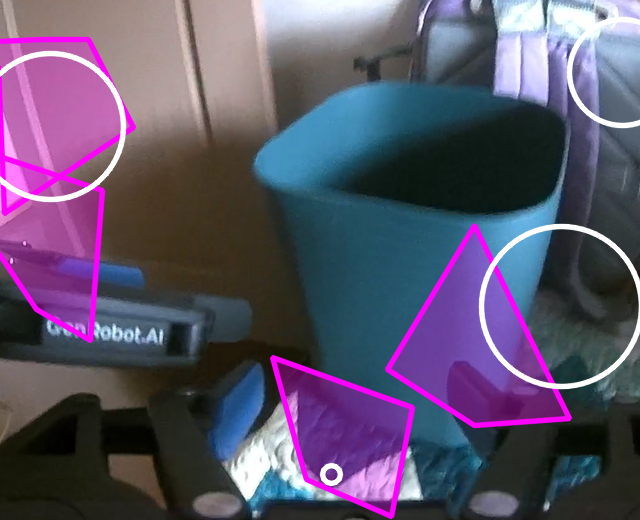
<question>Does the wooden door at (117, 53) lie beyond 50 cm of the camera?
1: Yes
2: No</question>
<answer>1</answer>
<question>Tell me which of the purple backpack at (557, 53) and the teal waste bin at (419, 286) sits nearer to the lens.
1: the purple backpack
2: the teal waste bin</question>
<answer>2</answer>
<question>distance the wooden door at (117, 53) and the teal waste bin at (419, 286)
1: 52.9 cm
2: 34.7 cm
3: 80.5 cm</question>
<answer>3</answer>
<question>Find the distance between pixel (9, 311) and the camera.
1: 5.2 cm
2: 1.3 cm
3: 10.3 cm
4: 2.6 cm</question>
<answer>3</answer>
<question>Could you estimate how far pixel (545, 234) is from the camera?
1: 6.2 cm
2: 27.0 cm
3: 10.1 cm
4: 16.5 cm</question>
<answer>2</answer>
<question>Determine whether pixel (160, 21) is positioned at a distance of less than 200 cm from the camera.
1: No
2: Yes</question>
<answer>2</answer>
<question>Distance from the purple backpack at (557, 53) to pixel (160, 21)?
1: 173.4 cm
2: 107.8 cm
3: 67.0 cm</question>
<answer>3</answer>
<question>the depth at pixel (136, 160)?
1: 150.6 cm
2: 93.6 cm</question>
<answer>2</answer>
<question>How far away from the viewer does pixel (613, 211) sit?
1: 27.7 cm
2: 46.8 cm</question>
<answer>2</answer>
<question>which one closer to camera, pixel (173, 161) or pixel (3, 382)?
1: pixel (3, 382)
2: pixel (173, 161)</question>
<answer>2</answer>
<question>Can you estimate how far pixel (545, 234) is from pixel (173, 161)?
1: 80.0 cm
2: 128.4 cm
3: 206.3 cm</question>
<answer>1</answer>
